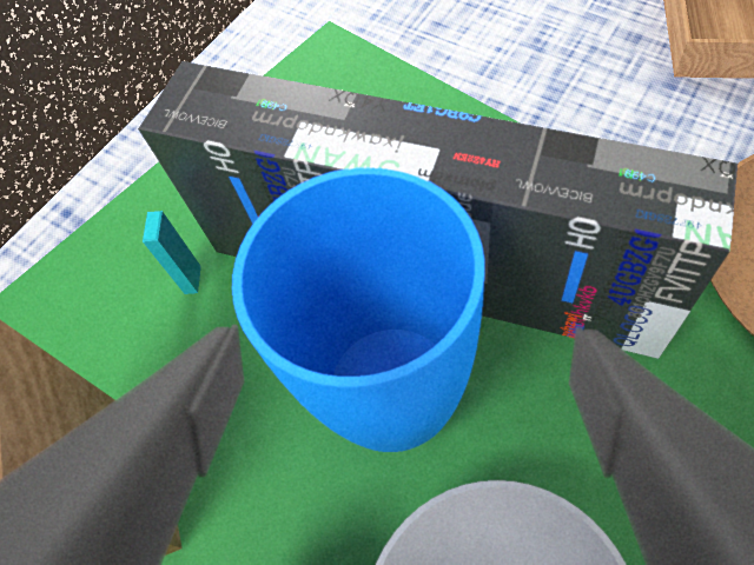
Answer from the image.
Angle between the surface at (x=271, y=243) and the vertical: 0°
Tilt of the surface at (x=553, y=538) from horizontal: 59°
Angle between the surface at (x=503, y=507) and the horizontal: 59°
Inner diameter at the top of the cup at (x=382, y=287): 7.6 cm
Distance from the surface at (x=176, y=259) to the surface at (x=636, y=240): 21.5 cm
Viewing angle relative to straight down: 30°
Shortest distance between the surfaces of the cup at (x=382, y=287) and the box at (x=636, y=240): 0.7 cm
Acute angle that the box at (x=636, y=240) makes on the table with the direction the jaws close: 17°
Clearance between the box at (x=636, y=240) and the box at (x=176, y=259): 1.1 cm
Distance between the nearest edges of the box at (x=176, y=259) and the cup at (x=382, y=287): 7.9 cm
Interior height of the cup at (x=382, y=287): 11.1 cm
